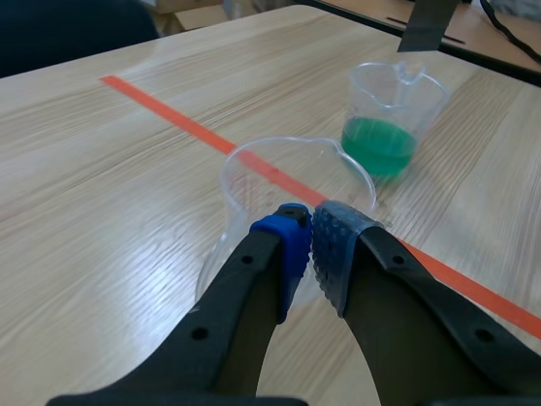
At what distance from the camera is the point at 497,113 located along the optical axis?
0.550 m

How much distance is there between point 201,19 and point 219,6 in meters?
0.232

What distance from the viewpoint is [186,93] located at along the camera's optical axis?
0.474 meters

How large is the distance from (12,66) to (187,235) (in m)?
0.363

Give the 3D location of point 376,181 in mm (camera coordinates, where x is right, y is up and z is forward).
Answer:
(109, 22, 388)

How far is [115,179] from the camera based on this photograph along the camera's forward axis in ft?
1.121

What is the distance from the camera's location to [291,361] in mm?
237

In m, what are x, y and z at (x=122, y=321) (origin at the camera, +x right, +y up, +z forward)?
(-0.094, -0.075, 0.244)

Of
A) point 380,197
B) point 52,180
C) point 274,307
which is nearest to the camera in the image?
point 274,307

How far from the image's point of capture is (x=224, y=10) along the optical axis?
2.354 meters

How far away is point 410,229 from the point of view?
13.38 inches

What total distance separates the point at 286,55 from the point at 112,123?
31.8 centimetres

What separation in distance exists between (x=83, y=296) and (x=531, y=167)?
0.496 m

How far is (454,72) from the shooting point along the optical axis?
653mm

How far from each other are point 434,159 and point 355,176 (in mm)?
226

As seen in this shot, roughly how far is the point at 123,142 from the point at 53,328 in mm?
203

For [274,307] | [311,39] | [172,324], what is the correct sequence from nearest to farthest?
[274,307] < [172,324] < [311,39]

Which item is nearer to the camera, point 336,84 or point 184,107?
point 184,107

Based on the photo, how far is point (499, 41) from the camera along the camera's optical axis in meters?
0.806

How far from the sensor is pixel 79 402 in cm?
4.4

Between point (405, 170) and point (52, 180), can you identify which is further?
point (405, 170)

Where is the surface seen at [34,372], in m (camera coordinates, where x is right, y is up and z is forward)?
(-0.132, -0.095, 0.215)
